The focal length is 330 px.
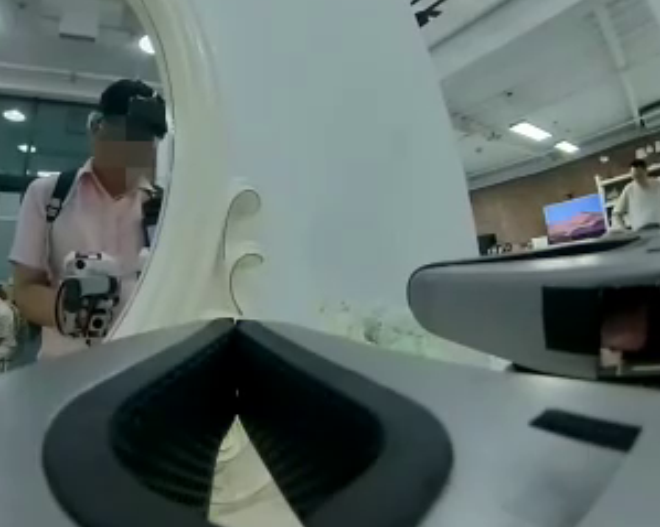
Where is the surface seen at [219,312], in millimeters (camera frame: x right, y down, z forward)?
(-97, 47, 301)

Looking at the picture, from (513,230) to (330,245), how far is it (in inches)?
263.73

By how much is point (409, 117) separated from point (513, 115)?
4.446 m

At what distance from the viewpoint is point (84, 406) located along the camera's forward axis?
5.9 cm

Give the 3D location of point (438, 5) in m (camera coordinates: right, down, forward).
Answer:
(1.214, -2.354, 2.641)

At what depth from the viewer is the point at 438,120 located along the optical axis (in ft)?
2.379

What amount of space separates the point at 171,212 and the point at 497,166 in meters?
6.782

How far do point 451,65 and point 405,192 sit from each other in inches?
105.29

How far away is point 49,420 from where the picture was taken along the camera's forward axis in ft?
0.169

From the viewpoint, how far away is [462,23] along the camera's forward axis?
2.289m

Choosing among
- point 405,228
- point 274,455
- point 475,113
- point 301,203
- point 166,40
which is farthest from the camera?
point 475,113

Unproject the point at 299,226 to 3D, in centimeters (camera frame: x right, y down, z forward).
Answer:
(-3.6, -4.4, 40.3)

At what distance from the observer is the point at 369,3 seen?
1.994 ft

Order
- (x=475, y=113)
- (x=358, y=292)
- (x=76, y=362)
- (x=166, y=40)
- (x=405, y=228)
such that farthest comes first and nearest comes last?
1. (x=475, y=113)
2. (x=405, y=228)
3. (x=358, y=292)
4. (x=166, y=40)
5. (x=76, y=362)

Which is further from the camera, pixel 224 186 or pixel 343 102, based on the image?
pixel 343 102

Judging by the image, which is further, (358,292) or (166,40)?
(358,292)

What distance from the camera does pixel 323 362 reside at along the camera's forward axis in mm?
92

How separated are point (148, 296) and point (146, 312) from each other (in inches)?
0.51

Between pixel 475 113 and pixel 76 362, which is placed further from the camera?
pixel 475 113

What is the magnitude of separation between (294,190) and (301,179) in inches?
0.79

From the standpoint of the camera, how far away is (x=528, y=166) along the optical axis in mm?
5878

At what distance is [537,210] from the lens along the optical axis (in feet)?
19.427

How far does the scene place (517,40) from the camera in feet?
7.126
